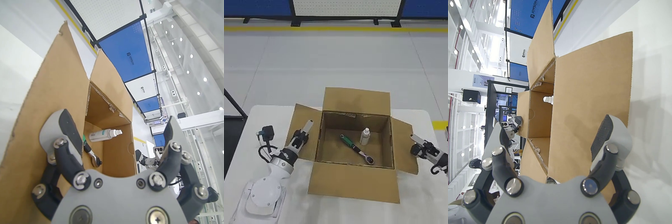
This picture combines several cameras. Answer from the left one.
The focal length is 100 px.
Looking at the spot at pixel column 100, row 104 and the bottle at column 102, row 135, the one further back is the bottle at column 102, row 135.
Relative to the camera, the spot at pixel column 41, row 47 sits at a depth of 1.07 meters.
The spot at pixel column 202, row 43 appears at a camera distance of 6.07 meters.
The distance between the lens and the spot at pixel column 132, row 75 is 3.05 meters.
Looking through the camera, the spot at pixel column 138, row 18 is about 1.75 meters away.
The distance from the camera to the spot at pixel column 91, row 67 is 1.94 meters.
The depth of the spot at pixel column 115, row 86 is 0.35 meters.
distance from the bottle at column 102, row 135 to the spot at pixel column 132, row 75 is roughly 3.00 meters
